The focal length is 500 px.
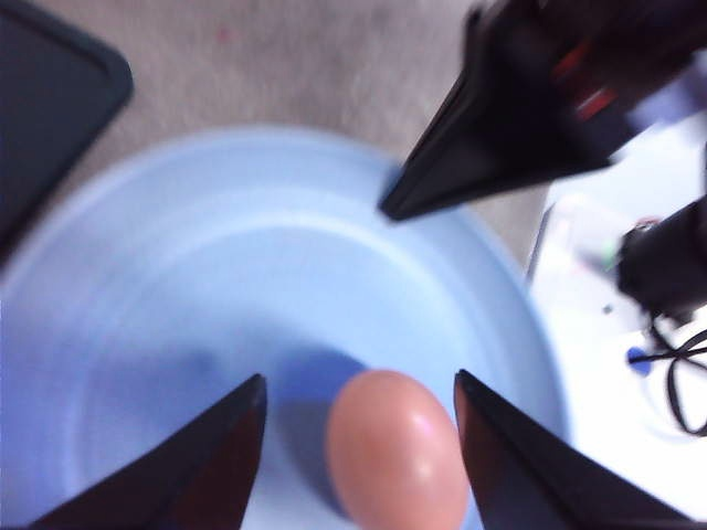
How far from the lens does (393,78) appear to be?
37.4 cm

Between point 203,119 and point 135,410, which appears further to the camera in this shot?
point 203,119

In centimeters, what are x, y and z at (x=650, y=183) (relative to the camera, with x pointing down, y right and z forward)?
(-6.5, 22.7, 40.5)

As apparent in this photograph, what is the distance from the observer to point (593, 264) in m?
0.355

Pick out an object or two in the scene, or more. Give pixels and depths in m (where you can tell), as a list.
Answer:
- plate (221,287): 0.209 m
- egg (399,446)

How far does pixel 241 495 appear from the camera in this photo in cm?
10.5

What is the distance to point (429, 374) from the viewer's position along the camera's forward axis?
225mm

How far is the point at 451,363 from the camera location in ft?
0.752

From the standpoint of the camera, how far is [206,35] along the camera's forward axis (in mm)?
335

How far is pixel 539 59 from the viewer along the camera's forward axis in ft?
0.537

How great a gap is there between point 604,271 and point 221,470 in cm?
32.8

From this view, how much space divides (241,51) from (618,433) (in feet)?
1.130

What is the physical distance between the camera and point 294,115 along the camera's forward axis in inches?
13.16

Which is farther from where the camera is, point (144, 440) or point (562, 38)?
point (144, 440)

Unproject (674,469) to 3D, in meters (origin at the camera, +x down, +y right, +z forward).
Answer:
(0.127, 0.189, 0.310)

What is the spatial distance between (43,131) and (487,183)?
23.8 centimetres

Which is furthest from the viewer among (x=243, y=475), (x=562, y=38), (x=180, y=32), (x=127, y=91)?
(x=180, y=32)
